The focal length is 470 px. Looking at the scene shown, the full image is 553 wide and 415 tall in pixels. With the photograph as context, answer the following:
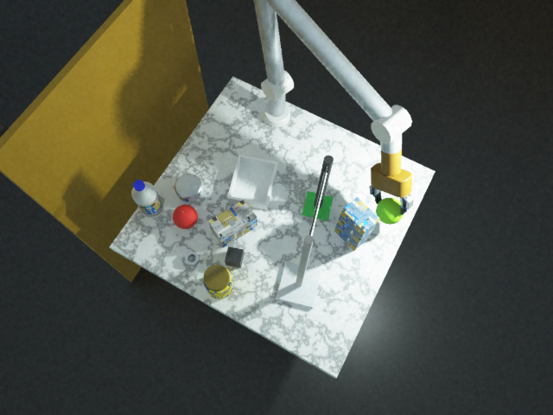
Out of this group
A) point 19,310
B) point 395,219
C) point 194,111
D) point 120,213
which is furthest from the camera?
point 19,310

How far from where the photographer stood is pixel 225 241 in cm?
139.3

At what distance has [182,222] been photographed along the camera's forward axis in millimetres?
1392

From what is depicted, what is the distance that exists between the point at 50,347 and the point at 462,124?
2225mm

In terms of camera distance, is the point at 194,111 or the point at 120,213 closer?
the point at 120,213

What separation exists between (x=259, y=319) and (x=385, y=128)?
631mm

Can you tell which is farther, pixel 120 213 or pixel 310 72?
pixel 310 72

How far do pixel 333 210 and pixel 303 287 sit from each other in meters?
0.267

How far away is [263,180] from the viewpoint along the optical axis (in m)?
1.509

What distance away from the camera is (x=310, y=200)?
57.91 inches

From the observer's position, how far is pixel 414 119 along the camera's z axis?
2.456 m

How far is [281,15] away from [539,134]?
1859mm

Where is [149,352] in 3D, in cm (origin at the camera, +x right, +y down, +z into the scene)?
(-54.1, 61.4, 200.3)

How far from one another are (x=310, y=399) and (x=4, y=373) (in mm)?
1276

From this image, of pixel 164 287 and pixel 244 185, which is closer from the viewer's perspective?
pixel 244 185

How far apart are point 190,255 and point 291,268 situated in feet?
0.992

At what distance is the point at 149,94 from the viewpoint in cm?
152.1

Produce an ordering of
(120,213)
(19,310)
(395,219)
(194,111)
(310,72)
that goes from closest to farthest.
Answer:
(395,219)
(120,213)
(194,111)
(19,310)
(310,72)

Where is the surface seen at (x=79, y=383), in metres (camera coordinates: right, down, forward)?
(-0.814, 0.728, 1.954)

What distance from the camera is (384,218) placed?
1.342 m

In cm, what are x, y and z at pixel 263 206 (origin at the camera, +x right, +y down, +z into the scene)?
(-4.1, -0.4, 145.1)

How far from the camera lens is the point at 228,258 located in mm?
1366

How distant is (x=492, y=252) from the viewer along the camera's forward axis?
2185mm
